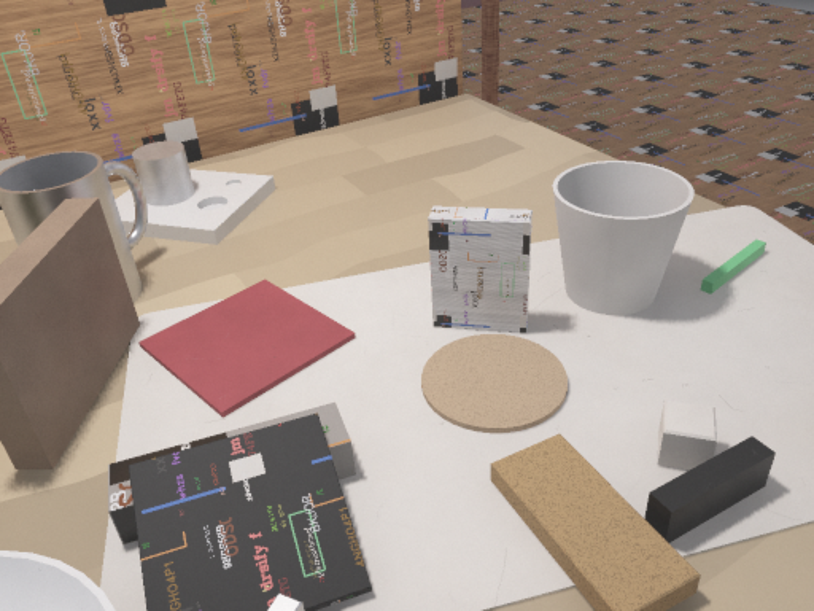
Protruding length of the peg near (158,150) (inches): 1.8 inches
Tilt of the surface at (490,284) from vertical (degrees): 0 deg
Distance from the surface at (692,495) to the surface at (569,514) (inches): 2.2 inches
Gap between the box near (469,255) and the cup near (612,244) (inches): 1.0 inches
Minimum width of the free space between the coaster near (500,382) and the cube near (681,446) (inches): 2.2 inches
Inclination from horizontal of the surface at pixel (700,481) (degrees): 0 deg
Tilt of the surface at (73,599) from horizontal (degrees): 53 deg
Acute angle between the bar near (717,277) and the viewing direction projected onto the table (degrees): 50 deg
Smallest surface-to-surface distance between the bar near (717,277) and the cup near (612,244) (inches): 1.2 inches
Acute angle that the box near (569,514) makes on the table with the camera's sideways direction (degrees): 63 deg
